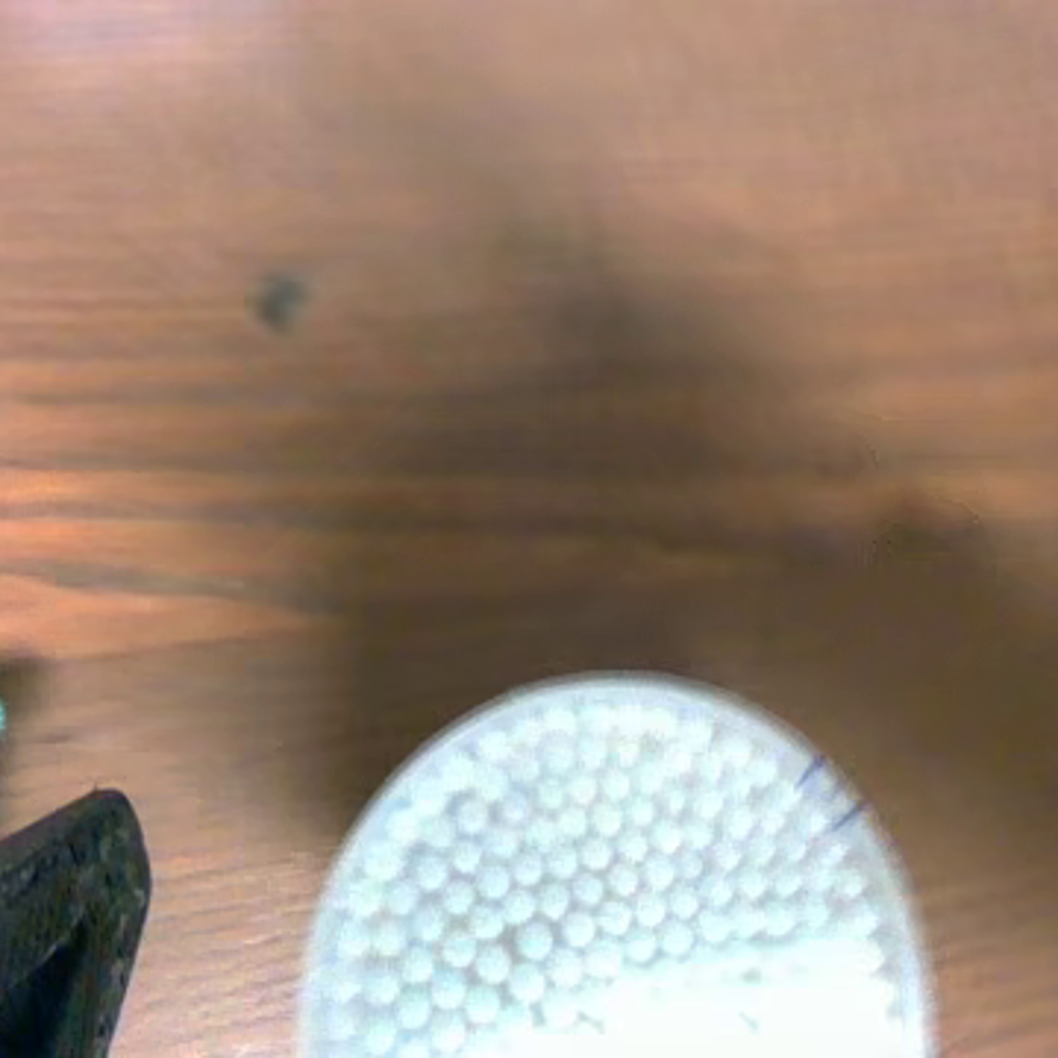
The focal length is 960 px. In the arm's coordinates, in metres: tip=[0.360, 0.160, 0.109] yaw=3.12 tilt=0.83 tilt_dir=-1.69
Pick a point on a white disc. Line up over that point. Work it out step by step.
White disc: pixel (618, 871)
Going straight down, the gripper lands at: (580, 887)
Gap right in the picture ≈ 0.006 m
Gap up in the picture ≈ 0.002 m
Picture right, in the arm's axes = (cos(yaw), sin(yaw)) = (cos(3.12), sin(3.12)) = (-1.000, 0.022)
Picture up, in the arm's axes = (-sin(yaw), cos(yaw)) = (-0.022, -1.000)
Move = gap right × picture right + gap up × picture up = 0.006 × (-1.000, 0.022) + 0.002 × (-0.022, -1.000) = (-0.006, -0.002) m
New position = tip + move = (0.360, 0.160) + (-0.006, -0.002) = (0.354, 0.158) m
Distance to move = √((-0.006)² + (-0.002)²) = 0.006 m
Lined up before the move (within 0.02 m)? 0.006 < 0.02, so yes
